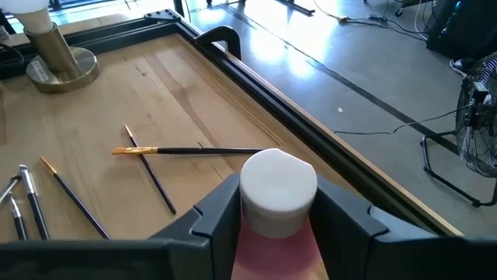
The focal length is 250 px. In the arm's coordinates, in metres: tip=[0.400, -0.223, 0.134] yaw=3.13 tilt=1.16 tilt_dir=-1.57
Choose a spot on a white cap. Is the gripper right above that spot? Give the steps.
White cap: pixel (277, 187)
Going straight down, the gripper lands at: (278, 182)
Offset right in the picture ~ -0.003 m
Offset up in the picture ~ -0.015 m
Picture right, in the arm's axes = (cos(yaw), sin(yaw)) = (cos(3.13), sin(3.13)) = (-1.000, 0.012)
Picture up, in the arm's axes = (-sin(yaw), cos(yaw)) = (-0.012, -1.000)
Move = offset right * picture right + offset up * picture up = -0.003 * (-1.000, 0.012) + (-0.015) * (-0.012, -1.000) = (0.003, 0.015) m
Goal = tip + move = (0.400, -0.223) + (0.003, 0.015) = (0.403, -0.208) m
Distance to move = sqrt(0.003**2 + 0.015**2) = 0.015 m
Lined up (within 0.02 m)? 0.015 < 0.02, so yes
